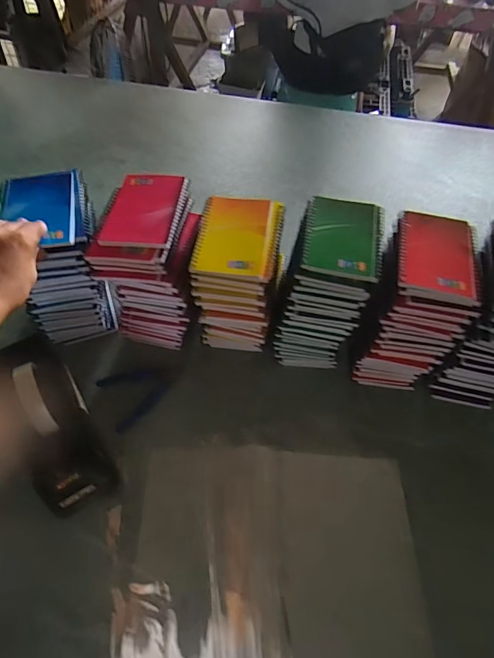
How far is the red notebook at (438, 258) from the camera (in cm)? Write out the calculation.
Edges: (437, 216), (438, 301)
Actual size ≈ 9.8 cm
Apparent size = √((438 − 437)² + (301 − 216)²) = 85 px
Focal length ≈ 390 px
Distance = focal length × actual size / apparent size = 390 × 9.8 / 85 = 45.0 cm
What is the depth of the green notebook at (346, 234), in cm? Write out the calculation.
Edges: (304, 233), (380, 244)
Actual size ≈ 9.2 cm
Apparent size = √((380 − 304)² + (244 − 233)²) = 77 px
Distance = focal length × actual size / apparent size = 390 × 9.2 / 77 = 46.6 cm
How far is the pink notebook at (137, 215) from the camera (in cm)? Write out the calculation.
Edges: (98, 242), (186, 179)
Actual size ≈ 13.2 cm
Apparent size = √((186 − 98)² + (242 − 179)²) = 108 px
Distance = focal length × actual size / apparent size = 390 × 13.2 / 108 = 47.7 cm
